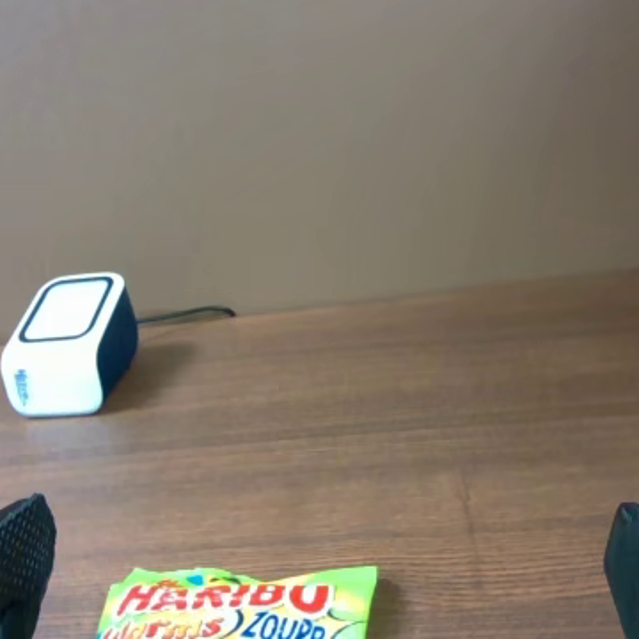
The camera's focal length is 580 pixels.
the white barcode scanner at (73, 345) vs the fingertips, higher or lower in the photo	Higher
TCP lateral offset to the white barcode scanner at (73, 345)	Left by 21.8 centimeters
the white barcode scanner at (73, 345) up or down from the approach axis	Down
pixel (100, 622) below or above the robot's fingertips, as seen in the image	Below
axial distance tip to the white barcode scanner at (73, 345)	35.5 centimeters
